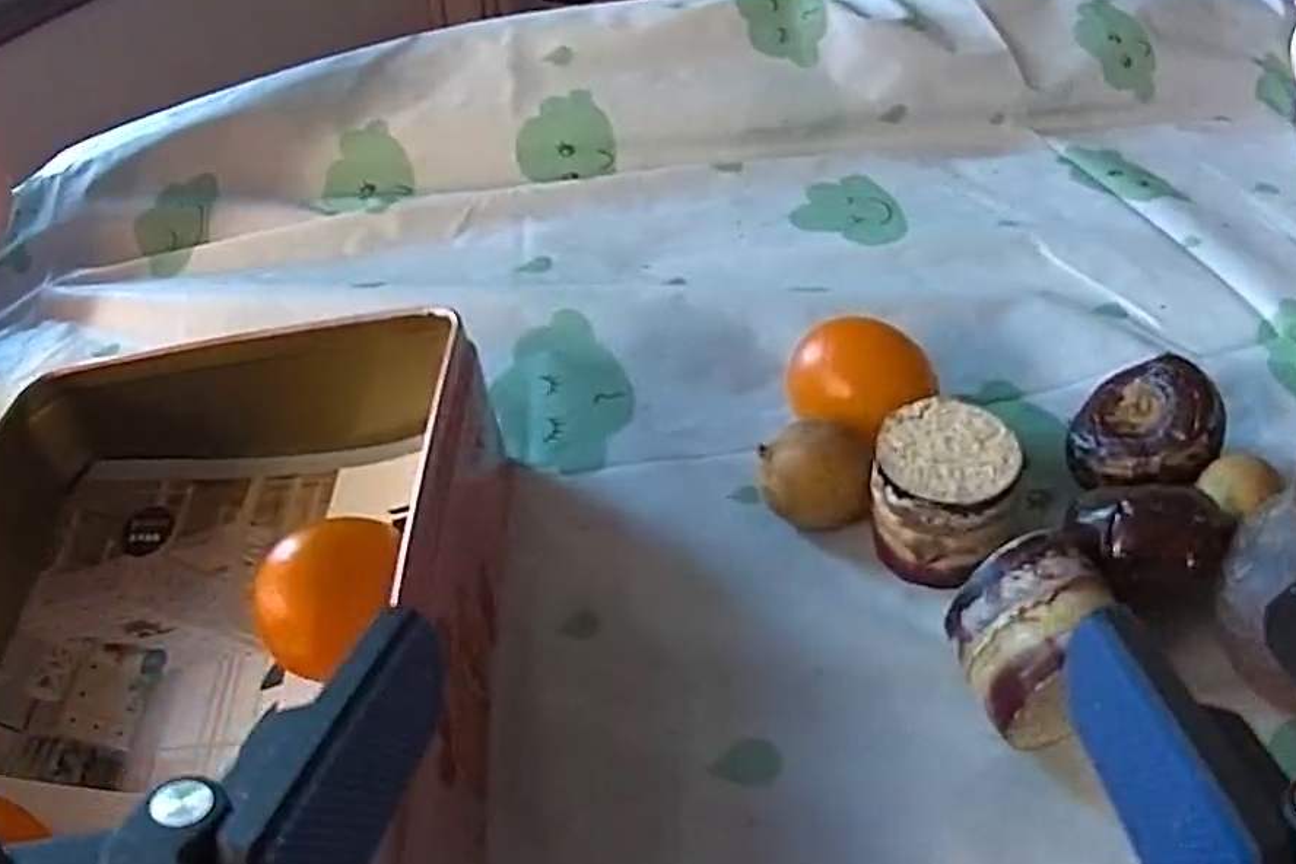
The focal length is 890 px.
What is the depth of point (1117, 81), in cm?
41.0
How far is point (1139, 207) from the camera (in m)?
0.333
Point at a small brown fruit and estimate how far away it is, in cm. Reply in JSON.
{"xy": [813, 470], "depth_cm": 19.8}
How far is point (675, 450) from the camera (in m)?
0.234
